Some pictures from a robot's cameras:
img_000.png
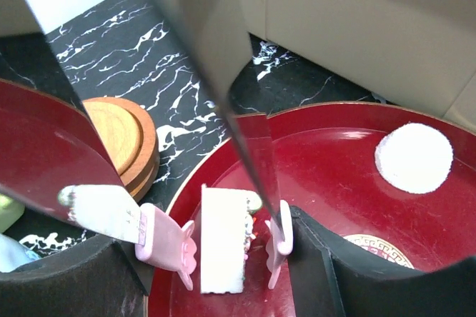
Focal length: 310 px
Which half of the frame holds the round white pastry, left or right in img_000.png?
Right
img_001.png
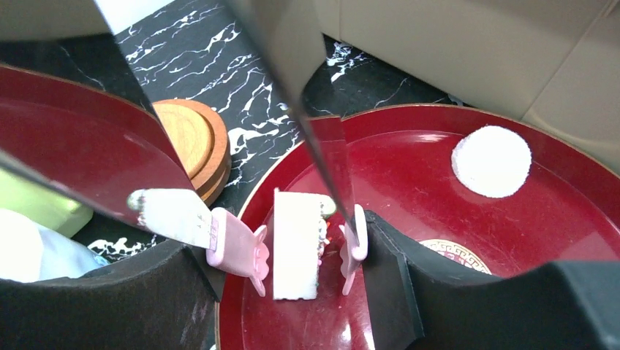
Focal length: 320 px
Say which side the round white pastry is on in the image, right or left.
Right
